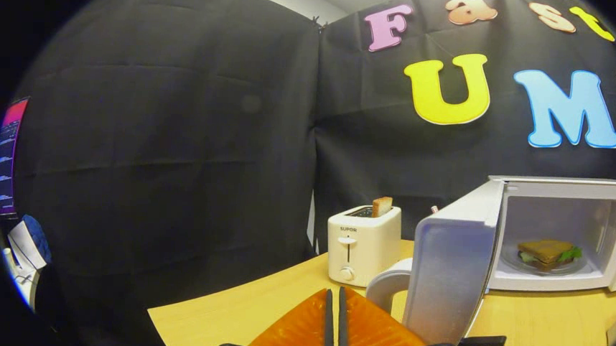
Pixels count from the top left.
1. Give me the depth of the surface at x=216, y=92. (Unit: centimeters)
about 77.2 centimeters
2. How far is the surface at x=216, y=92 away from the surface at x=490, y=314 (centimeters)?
about 102.7 centimeters
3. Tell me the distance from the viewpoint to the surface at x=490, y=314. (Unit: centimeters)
about 22.2 centimeters
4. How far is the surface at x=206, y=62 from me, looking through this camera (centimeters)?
about 73.9 centimeters
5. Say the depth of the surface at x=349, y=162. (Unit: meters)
about 0.931 meters
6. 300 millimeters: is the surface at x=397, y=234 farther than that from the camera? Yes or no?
yes
